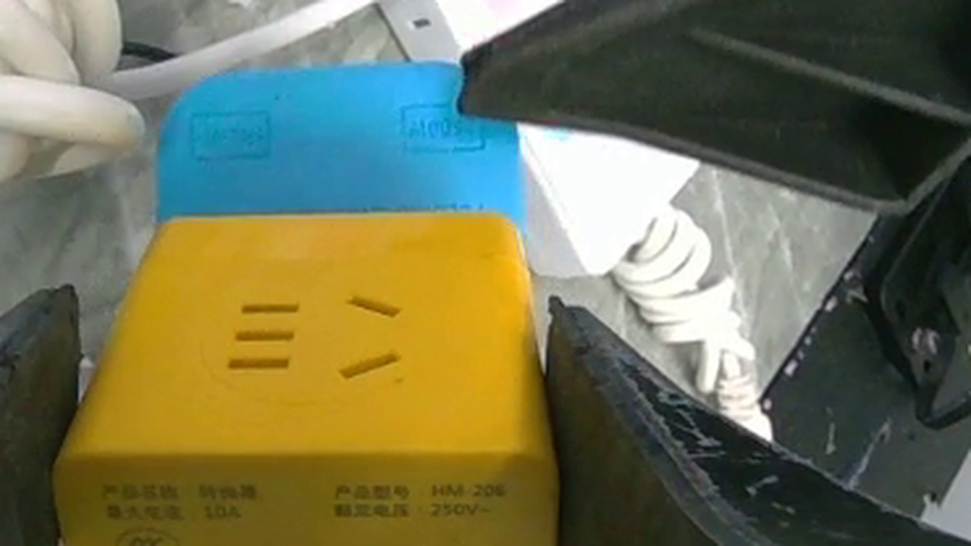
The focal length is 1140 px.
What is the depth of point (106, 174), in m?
0.287
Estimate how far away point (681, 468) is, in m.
0.090
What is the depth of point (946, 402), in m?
0.504
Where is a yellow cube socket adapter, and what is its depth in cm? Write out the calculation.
Pixel: (303, 471)
Edge pixels: (59, 509), (555, 492)
Apparent size = √((555 − 59)² + (509 − 492)²) = 496 px
Actual size ≈ 5.6 cm
Depth = focal length × actual size ÷ apparent size = 1140 × 5.6 ÷ 496 = 12.9 cm
